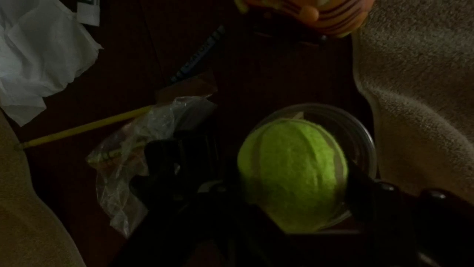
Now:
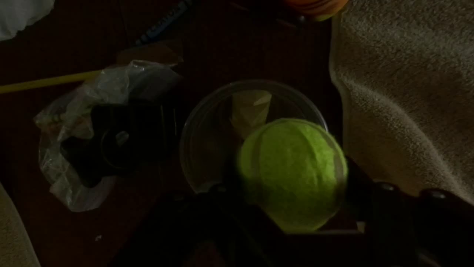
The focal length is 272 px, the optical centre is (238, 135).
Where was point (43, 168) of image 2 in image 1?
[102, 204]
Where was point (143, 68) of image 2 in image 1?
[185, 103]
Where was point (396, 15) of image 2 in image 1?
[413, 21]
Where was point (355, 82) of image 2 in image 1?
[381, 89]
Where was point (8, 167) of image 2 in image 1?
[65, 205]
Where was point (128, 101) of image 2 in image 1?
[173, 135]
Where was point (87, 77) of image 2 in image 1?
[130, 116]
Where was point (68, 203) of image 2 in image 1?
[125, 233]
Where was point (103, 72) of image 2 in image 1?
[151, 112]
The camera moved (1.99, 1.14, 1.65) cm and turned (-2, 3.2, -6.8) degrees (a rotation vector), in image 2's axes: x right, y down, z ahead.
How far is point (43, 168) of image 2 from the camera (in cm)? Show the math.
Match in image 1: (102, 204)
Lens distortion: small
Without the rotation = (102, 204) rotated by (2, -3.2, 6.8) degrees = (77, 178)
Shift in x = 77 − 43 = 34 px
Pixels from centre = 77 − 238 = -161 px
Depth = (focal length × move right − pixels from centre × move ahead) ÷ shift = (272 × 1.99 − (-161) × 1.65) ÷ 34 = (541.28 − (-265.65)) ÷ 34 = 806.93 ÷ 34 = 23.7 cm
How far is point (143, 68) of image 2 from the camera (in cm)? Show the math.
Match in image 1: (185, 103)
Lens distortion: small
Without the rotation = (185, 103) rotated by (2, -3.2, 6.8) degrees = (174, 86)
Shift in x = 174 − 143 = 31 px
Pixels from centre = 174 − 238 = -64 px
Depth = (focal length × move right − pixels from centre × move ahead) ÷ shift = (272 × 1.99 − (-64) × 1.65) ÷ 31 = (541.28 − (-105.6)) ÷ 31 = 646.88 ÷ 31 = 20.9 cm
